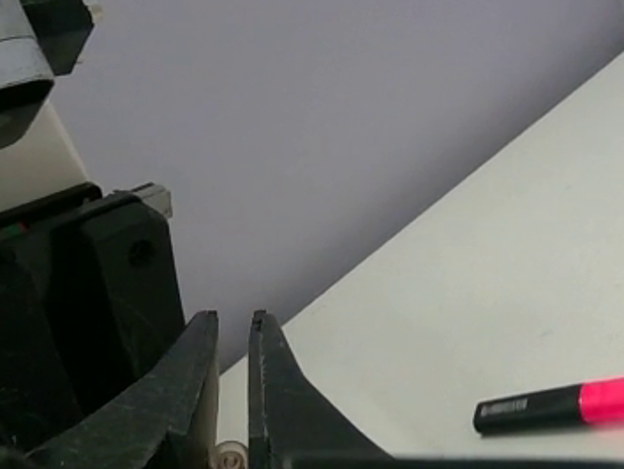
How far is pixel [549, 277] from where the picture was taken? 0.536m.
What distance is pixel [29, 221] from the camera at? 0.170m.
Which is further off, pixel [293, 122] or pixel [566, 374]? Pixel [293, 122].
